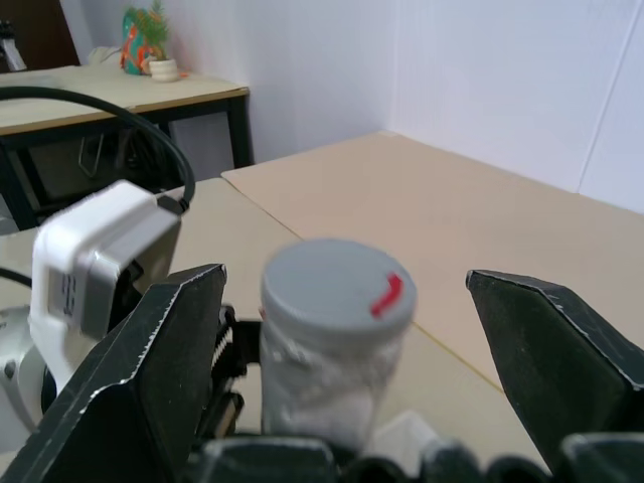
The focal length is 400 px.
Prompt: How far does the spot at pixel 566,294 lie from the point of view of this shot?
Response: 7.4 cm.

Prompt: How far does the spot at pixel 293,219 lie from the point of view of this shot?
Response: 54.7 cm.

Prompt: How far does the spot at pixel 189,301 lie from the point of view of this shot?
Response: 7.7 cm.

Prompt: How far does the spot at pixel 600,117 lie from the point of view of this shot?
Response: 56.2 cm.

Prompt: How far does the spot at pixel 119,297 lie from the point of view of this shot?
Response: 13.0 cm.

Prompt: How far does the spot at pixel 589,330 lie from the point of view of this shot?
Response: 6.5 cm.

